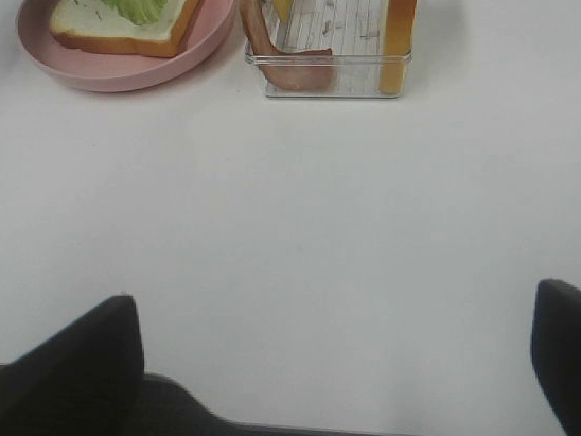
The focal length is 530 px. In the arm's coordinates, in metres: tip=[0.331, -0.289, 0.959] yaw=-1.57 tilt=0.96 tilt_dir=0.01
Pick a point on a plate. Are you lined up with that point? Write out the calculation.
Plate: at (82, 70)
Spot straight below the gripper: below the image
Gap right in the image ≈ -0.214 m
Gap up in the image ≈ 0.315 m
Image right, in the arm's axes = (cos(yaw), sin(yaw)) = (cos(-1.57), sin(-1.57)) = (0.001, -1.000)
Image up, in the arm's axes = (-sin(yaw), cos(yaw)) = (1.000, 0.001)
Move = gap right × image right + gap up × image up = -0.214 × (0.001, -1.000) + 0.315 × (1.000, 0.001) = (0.315, 0.214) m
Target = tip + move = (0.331, -0.289) + (0.315, 0.214) = (0.646, -0.075) m
Length of the move = √(0.315² + 0.214²) = 0.381 m
Lined up (within 0.02 m)? 0.381 ≥ 0.02, so no
